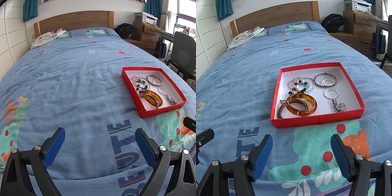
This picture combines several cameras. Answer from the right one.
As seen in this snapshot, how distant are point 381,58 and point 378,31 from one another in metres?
0.47

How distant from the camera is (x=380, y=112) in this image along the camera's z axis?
200 mm

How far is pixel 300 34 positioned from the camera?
990 millimetres

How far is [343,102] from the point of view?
0.26 meters

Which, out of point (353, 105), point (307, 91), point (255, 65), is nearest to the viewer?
point (353, 105)

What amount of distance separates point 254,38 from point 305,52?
1.10 metres

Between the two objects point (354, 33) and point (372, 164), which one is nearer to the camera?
point (372, 164)

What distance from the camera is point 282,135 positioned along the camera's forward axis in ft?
0.73

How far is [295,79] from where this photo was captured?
13.99 inches

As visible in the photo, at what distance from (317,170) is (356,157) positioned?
0.13 metres

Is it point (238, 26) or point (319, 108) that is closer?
point (319, 108)

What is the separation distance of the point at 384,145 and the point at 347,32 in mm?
1897

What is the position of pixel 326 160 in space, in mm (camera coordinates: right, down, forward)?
(59, 114, 169)

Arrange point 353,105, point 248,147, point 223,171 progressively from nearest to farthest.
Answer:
point 223,171, point 248,147, point 353,105

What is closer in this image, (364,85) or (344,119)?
(344,119)

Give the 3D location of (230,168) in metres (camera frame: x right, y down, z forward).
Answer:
(-0.050, 0.052, 0.059)

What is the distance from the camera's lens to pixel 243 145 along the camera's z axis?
218 mm

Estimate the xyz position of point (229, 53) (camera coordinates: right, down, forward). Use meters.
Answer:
(-0.759, -0.529, 1.038)

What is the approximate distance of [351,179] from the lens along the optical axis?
2.02 inches

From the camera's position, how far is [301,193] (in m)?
0.12

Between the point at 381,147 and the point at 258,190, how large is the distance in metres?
0.26

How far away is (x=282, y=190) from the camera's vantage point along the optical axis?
0.14 metres

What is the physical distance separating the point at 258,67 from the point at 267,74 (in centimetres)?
11.8
